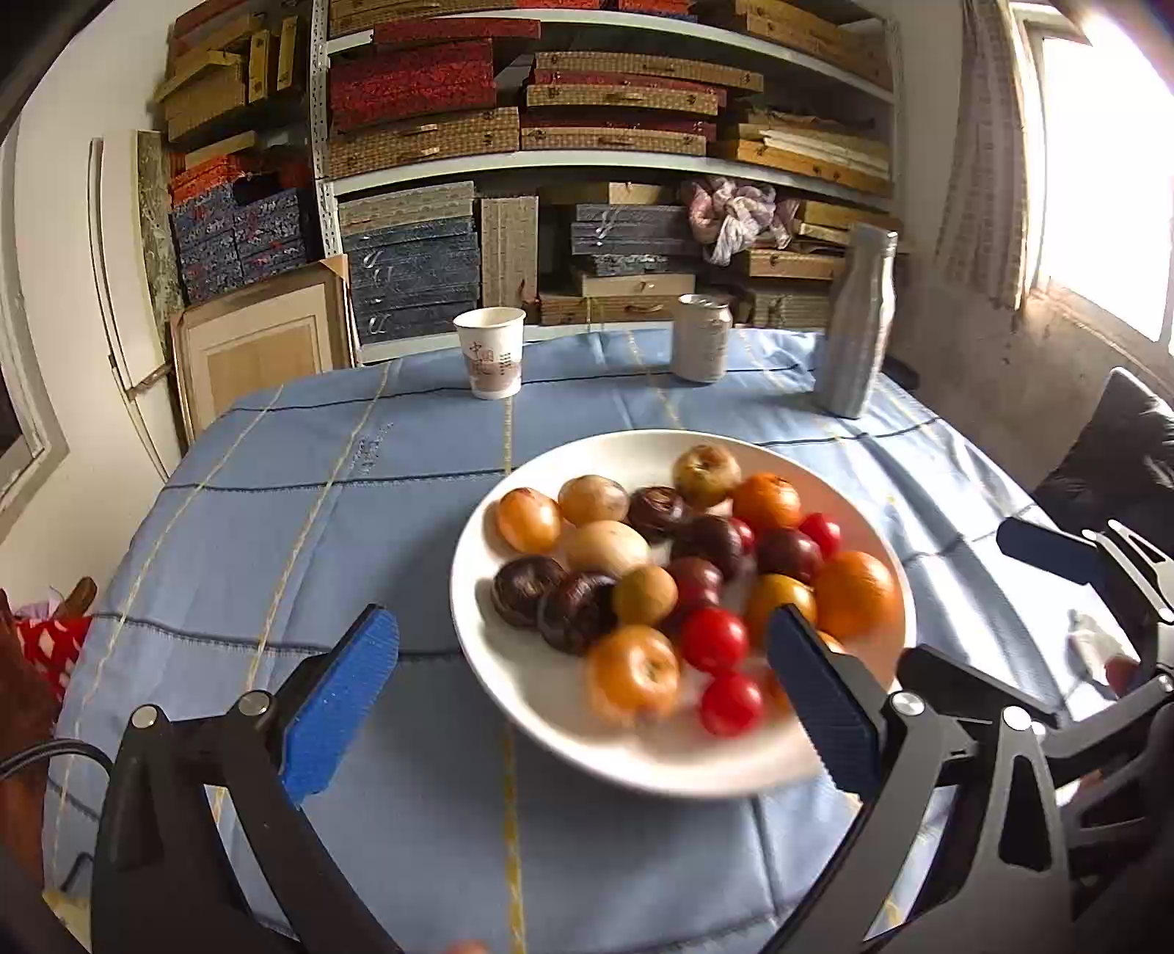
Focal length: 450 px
Find the distance between the metal bottle at (862, 310) and the can at (703, 319). (Unit: metres) Reply in plain English.
From the metal bottle at (862, 310) to the can at (703, 319) it is 0.17 m.
In terms of distance to the camera, which is greater: the white plate or the metal bottle at (862, 310)? Reply in plain English.
Measured from the camera, the farther of the white plate and the metal bottle at (862, 310) is the metal bottle.
Would the paper cup make it through a 0.03 m-wide passage? Yes or no?
no
How far into the scene is the can at (703, 319), counting from the camera (metres)? Reply in plain English.
From where the picture was taken, the can at (703, 319) is about 0.44 m away.
Say the depth of the paper cup. (Unit: metres) Reply in plain English.
The paper cup lies at roughly 0.41 m from the camera.
